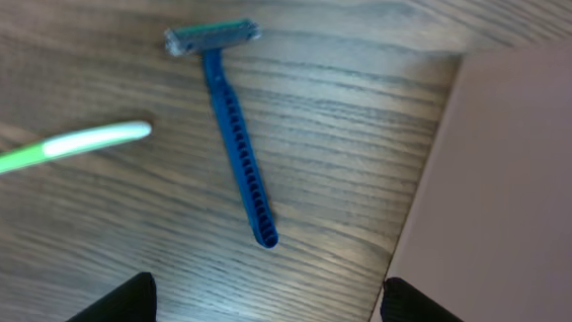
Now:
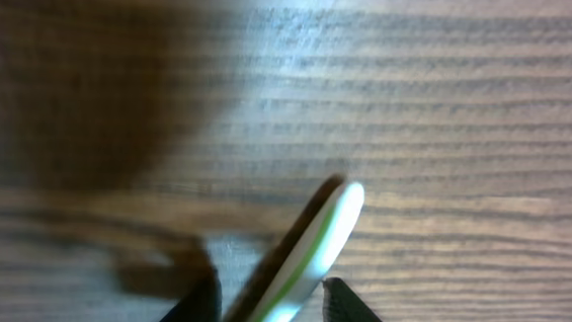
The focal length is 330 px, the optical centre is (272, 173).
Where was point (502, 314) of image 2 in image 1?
[273, 292]
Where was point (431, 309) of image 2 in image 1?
[212, 266]
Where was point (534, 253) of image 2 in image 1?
[294, 248]
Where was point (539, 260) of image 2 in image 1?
[299, 255]
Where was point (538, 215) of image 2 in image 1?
[291, 218]
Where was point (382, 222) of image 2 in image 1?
[172, 189]
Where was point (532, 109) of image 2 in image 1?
[274, 143]
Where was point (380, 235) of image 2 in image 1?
[171, 198]
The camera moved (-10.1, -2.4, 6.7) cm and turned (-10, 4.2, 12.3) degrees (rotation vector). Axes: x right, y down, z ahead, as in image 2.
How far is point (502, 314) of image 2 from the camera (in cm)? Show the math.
Match in image 1: (273, 292)
Lens distortion: small
With the camera's turn undone = (273, 292) rotated by (10, -4.2, -12.3) degrees = (268, 230)
Disparity in x = 268 - 502 = -234 px
Pixels from centre = 268 - 272 = -4 px
Depth = (focal length * move right - pixels from centre * move ahead) / disparity = (330 * (-10.1) - (-4) * 6.7) / (-234) = (-3333 - (-26.8)) / (-234) = -3306.2 / (-234) = 14.1 cm
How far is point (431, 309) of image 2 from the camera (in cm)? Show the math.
Match in image 1: (212, 266)
Lens distortion: small
With the camera's turn undone = (212, 266) rotated by (10, -4.2, -12.3) degrees = (204, 220)
Disparity in x = 204 - 431 = -227 px
Pixels from centre = 204 - 272 = -68 px
Depth = (focal length * move right - pixels from centre * move ahead) / disparity = (330 * (-10.1) - (-68) * 6.7) / (-227) = (-3333 - (-455.6)) / (-227) = -2877.4 / (-227) = 12.7 cm
